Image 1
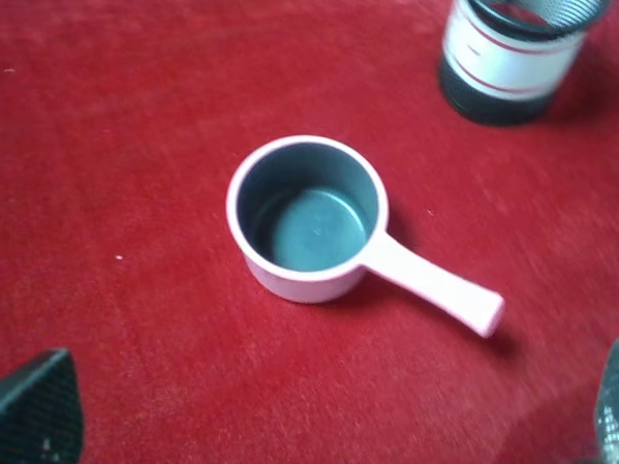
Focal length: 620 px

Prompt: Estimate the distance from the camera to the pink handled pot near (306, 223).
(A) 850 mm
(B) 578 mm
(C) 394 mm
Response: (C) 394 mm

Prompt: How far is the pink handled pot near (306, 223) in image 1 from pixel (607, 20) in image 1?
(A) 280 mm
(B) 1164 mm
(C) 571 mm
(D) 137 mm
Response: (A) 280 mm

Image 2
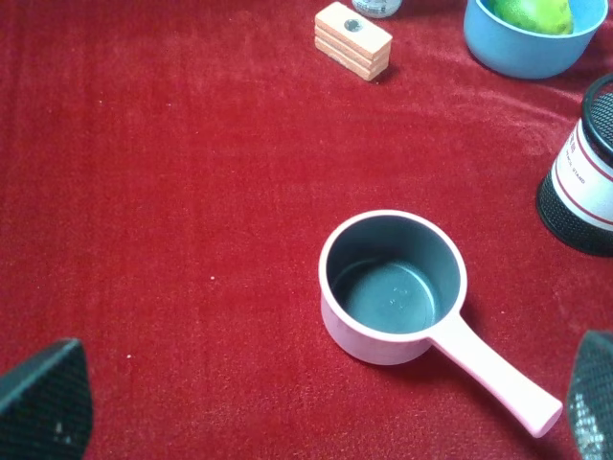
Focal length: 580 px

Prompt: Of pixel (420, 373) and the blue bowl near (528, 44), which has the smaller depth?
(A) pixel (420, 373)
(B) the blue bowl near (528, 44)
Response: (A) pixel (420, 373)

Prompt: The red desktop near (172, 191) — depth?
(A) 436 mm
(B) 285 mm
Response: (A) 436 mm

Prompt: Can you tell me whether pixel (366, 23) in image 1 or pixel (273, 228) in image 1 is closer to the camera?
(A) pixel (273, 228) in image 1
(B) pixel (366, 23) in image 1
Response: (A) pixel (273, 228) in image 1

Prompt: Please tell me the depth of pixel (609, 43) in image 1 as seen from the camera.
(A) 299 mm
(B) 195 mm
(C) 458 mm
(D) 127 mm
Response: (C) 458 mm

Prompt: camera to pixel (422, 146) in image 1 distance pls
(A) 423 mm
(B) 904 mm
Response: (A) 423 mm

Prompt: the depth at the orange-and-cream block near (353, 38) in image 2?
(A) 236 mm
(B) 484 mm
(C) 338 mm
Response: (B) 484 mm

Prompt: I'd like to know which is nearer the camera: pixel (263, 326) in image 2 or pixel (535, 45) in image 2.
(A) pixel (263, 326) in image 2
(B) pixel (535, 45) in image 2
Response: (A) pixel (263, 326) in image 2

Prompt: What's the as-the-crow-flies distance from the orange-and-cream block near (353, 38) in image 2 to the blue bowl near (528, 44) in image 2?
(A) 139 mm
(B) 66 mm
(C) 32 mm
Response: (A) 139 mm

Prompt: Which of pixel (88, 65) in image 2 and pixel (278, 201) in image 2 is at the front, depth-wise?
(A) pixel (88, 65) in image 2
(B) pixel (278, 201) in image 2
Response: (B) pixel (278, 201) in image 2

